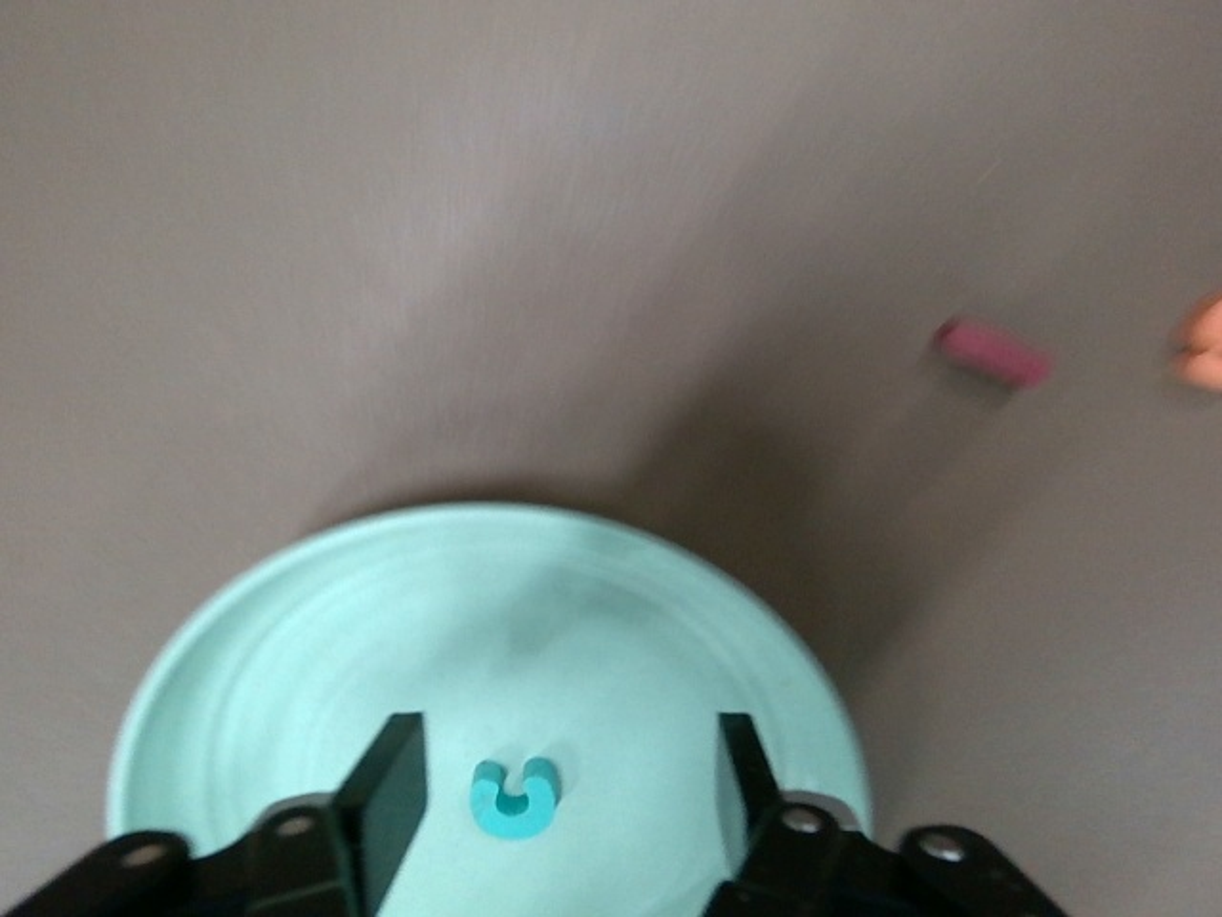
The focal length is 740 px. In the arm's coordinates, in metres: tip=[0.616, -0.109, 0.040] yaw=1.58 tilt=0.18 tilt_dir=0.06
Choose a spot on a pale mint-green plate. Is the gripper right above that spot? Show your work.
Pale mint-green plate: pixel (566, 639)
Going straight down, the gripper lands at: (577, 662)
Error right in the picture ~ -0.003 m
Error up in the picture ~ 0.007 m
Picture right, in the arm's axes = (cos(yaw), sin(yaw)) = (cos(1.58), sin(1.58)) = (-0.009, 1.000)
Picture up, in the arm's axes = (-sin(yaw), cos(yaw)) = (-1.000, -0.009)
Move = error right * picture right + error up * picture up = -0.003 * (-0.009, 1.000) + 0.007 * (-1.000, -0.009) = (-0.007, -0.003) m
Target = tip + move = (0.616, -0.109) + (-0.007, -0.003) = (0.609, -0.112) m
Length of the move = sqrt((-0.007)**2 + (-0.003)**2) = 0.008 m
Lined up (within 0.02 m)? 0.008 < 0.02, so yes
